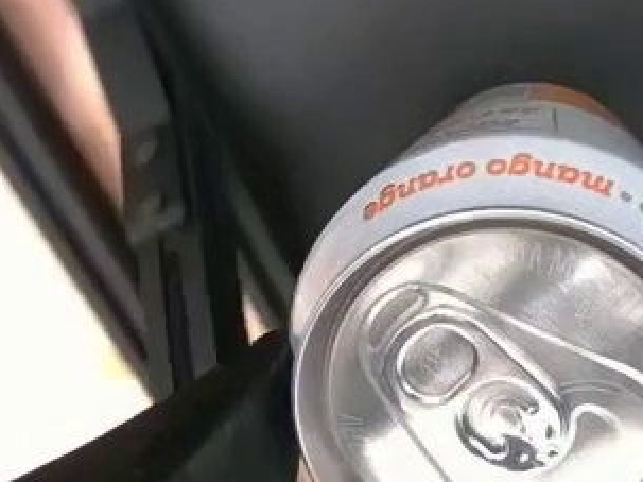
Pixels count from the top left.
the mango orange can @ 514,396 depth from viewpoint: 8.6 centimetres.
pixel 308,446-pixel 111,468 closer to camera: Pixel 111,468.
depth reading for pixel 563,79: 23.2 centimetres.
